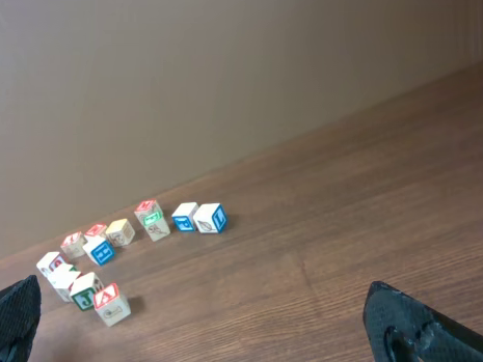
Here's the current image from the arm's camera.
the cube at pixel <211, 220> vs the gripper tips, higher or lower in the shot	Higher.
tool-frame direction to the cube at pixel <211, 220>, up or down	Down.
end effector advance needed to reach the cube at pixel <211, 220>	305mm.
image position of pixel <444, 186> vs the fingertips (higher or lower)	Higher.
